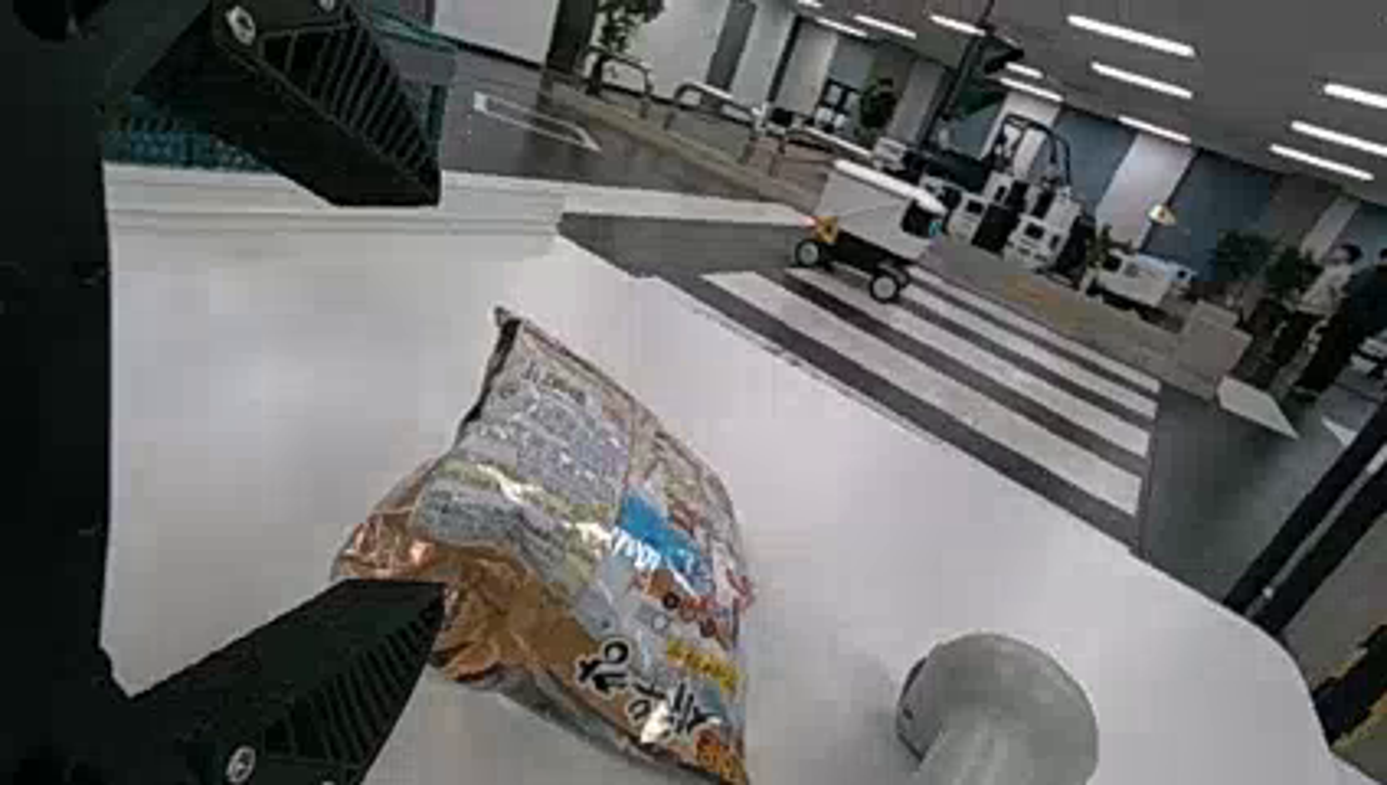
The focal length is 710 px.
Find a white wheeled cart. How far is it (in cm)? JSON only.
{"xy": [878, 217], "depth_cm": 444.6}
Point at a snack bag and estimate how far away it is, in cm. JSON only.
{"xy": [583, 495], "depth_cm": 27.6}
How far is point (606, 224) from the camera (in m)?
4.001
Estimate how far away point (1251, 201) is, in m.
10.393
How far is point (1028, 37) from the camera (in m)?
8.854
